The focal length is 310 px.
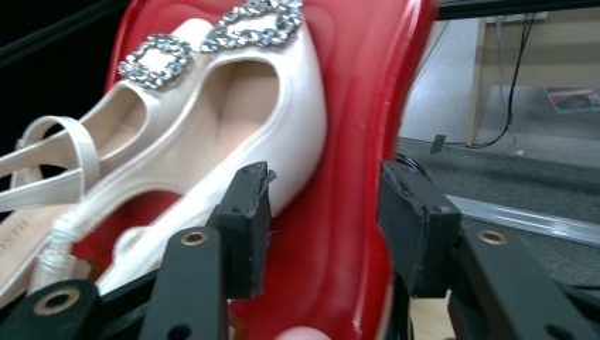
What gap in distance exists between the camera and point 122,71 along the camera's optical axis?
0.206 meters

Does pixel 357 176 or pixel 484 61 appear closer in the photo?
pixel 357 176

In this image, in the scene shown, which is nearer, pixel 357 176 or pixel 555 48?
pixel 357 176

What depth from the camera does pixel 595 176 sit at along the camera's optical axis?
1.197m

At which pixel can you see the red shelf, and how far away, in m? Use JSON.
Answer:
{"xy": [354, 142], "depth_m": 0.164}

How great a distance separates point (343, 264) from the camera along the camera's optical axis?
15.2 centimetres

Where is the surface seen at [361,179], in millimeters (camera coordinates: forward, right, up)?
(156, 32, -4)

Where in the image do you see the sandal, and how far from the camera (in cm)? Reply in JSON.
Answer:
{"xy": [234, 106], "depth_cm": 20.3}

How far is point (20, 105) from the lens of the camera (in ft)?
2.703

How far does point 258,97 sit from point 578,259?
51.09 inches

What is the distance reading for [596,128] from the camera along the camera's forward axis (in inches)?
53.28

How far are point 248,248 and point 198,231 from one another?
0.013 m

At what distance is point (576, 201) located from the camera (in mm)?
1145

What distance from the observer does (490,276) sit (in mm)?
58

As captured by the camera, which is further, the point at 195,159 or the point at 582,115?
the point at 582,115

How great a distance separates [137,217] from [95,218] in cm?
6.7

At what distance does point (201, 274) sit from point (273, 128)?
0.341ft

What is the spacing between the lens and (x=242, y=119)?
20.0 centimetres

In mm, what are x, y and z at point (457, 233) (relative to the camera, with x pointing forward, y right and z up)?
(74, 39, -15)
